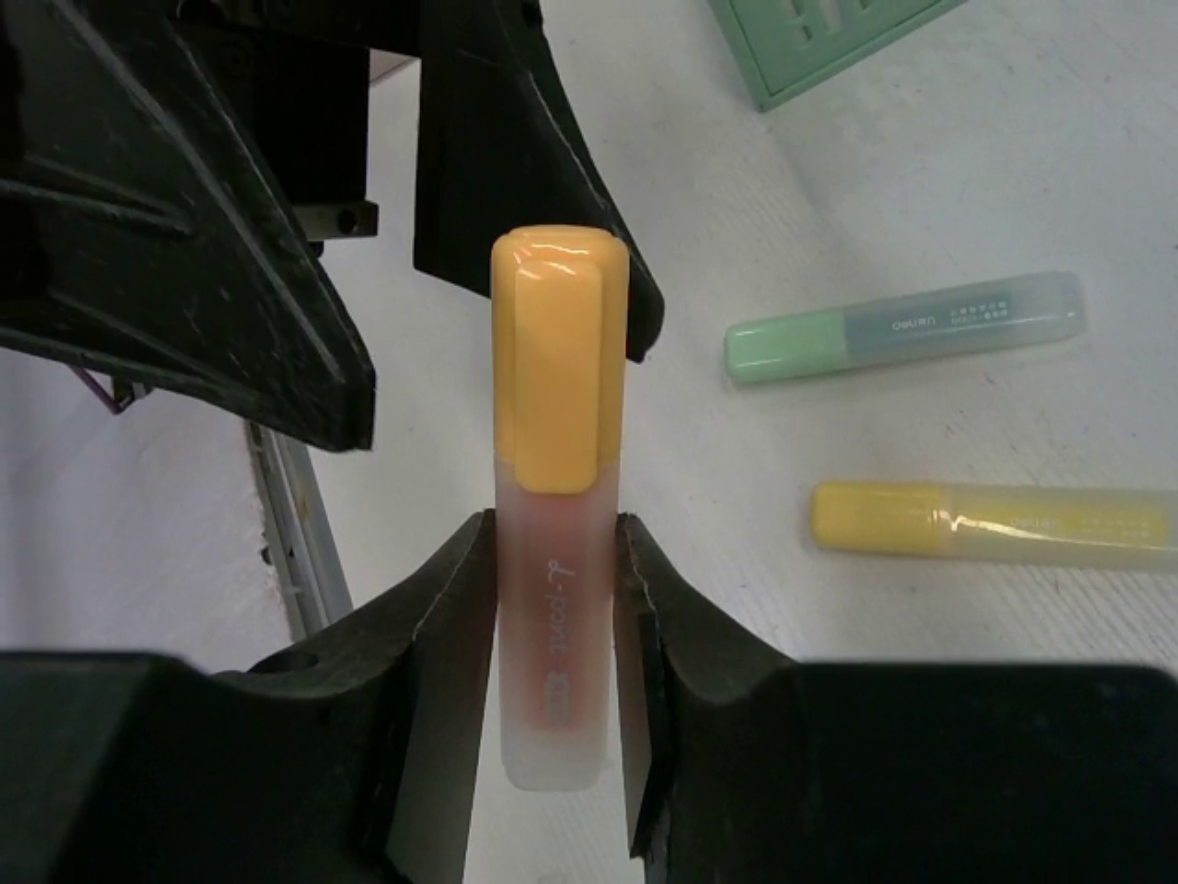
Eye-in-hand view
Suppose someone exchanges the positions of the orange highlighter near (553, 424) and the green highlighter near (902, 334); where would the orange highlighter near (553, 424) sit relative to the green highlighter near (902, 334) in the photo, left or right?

right

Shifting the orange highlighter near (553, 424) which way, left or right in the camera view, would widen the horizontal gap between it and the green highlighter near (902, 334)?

left

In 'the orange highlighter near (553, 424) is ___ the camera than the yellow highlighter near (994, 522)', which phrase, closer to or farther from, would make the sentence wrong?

farther from

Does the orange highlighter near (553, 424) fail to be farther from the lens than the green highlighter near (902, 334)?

yes

